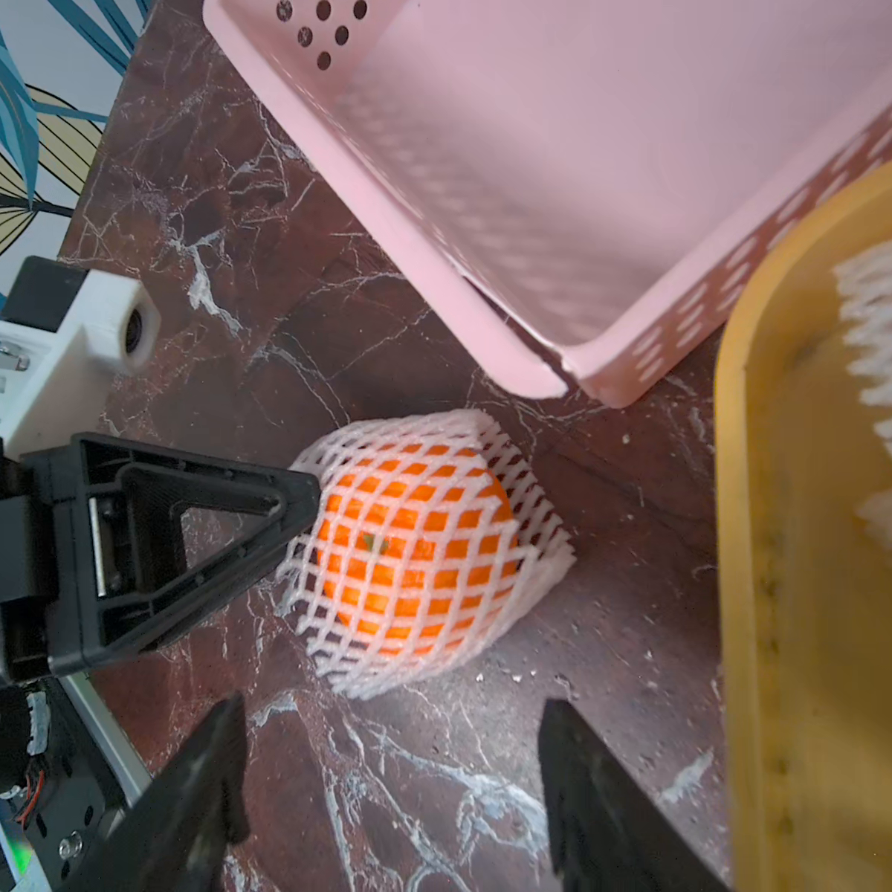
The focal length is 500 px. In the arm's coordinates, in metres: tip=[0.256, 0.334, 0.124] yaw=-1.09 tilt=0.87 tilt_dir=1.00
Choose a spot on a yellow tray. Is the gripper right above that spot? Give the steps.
Yellow tray: pixel (863, 806)
Where the gripper would land: (540, 655)
Gap right in the picture: about 0.086 m
Gap up in the picture: about -0.029 m
Picture right, in the arm's axes = (cos(yaw), sin(yaw)) = (cos(-1.09), sin(-1.09)) = (0.462, -0.887)
Picture up, in the arm's axes = (-sin(yaw), cos(yaw)) = (0.887, 0.462)
Move = gap right * picture right + gap up * picture up = 0.086 * (0.462, -0.887) + (-0.029) * (0.887, 0.462) = (0.014, -0.090) m
Target = tip + move = (0.256, 0.334) + (0.014, -0.090) = (0.270, 0.244) m
Distance to move = sqrt(0.014^2 + (-0.090)^2) = 0.091 m
Lined up (within 0.02 m)? 0.091 >= 0.02, so no
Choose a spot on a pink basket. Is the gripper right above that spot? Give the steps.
Pink basket: pixel (575, 159)
Where the gripper would land: (540, 655)
Gap right in the picture: about 0.031 m
Gap up in the picture: about 0.186 m
Picture right, in the arm's axes = (cos(yaw), sin(yaw)) = (cos(-1.09), sin(-1.09)) = (0.462, -0.887)
Picture up, in the arm's axes = (-sin(yaw), cos(yaw)) = (0.887, 0.462)
Move = gap right * picture right + gap up * picture up = 0.031 * (0.462, -0.887) + 0.186 * (0.887, 0.462) = (0.179, 0.058) m
Target = tip + move = (0.256, 0.334) + (0.179, 0.058) = (0.435, 0.392) m
Distance to move = sqrt(0.179^2 + 0.058^2) = 0.188 m
Lined up (within 0.02 m)? 0.188 >= 0.02, so no
